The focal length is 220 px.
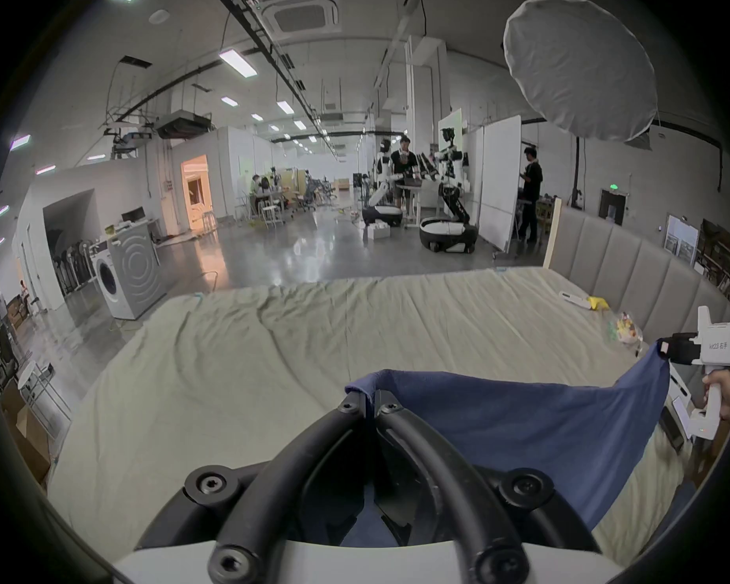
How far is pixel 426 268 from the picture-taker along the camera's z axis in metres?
2.229

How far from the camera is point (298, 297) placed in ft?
2.532

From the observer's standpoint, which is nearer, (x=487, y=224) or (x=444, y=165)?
(x=444, y=165)

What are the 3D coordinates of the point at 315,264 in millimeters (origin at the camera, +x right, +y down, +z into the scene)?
(-573, -319, 2520)

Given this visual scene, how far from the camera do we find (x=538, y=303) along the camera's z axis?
2.192 ft

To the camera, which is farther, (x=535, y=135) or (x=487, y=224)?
(x=535, y=135)

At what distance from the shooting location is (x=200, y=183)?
5.147m

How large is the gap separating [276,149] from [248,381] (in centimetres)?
753.5

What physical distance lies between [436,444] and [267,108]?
25.996ft

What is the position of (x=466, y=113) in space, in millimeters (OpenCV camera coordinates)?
(2960, -5309, 4783)

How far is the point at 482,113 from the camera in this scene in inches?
188.23

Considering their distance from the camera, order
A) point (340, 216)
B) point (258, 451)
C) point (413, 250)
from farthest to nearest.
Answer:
point (340, 216)
point (413, 250)
point (258, 451)

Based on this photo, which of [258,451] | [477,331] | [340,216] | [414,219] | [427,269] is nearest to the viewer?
[258,451]

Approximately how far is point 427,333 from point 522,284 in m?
0.565

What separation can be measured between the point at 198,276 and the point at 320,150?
5.485m

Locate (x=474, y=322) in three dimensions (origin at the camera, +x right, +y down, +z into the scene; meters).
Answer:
(0.322, 0.090, 0.607)

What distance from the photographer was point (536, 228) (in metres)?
3.203

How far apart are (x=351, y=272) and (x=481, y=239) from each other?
221.9 cm

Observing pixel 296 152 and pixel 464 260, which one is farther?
pixel 296 152

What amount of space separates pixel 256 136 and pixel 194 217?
325.1cm

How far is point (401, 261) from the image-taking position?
95.23 inches

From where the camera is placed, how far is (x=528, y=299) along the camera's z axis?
0.700 metres

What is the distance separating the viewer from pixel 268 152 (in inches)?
229.83
